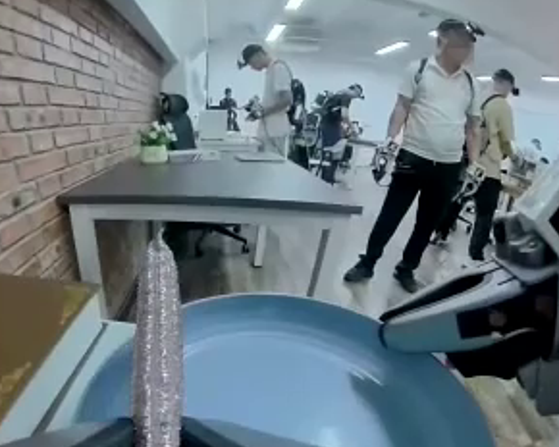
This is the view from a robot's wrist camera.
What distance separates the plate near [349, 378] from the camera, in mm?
About 229 mm
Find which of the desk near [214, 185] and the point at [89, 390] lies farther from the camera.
The desk near [214, 185]
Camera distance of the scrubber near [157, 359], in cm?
About 9.5 cm
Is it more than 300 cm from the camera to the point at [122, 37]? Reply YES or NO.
NO
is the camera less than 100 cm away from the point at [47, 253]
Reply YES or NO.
YES
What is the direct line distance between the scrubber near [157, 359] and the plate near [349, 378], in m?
About 0.185 m
